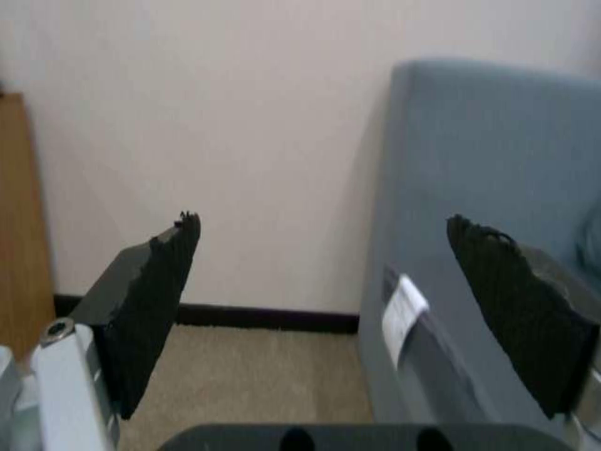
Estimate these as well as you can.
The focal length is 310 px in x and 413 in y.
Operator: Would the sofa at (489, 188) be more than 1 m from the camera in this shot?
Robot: nope
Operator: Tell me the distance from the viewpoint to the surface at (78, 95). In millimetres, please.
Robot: 710
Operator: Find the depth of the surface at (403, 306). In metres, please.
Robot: 0.478
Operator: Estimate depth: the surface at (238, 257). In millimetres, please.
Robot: 827
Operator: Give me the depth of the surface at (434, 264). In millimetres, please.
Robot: 563
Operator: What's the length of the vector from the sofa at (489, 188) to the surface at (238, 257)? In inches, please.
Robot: 23.7
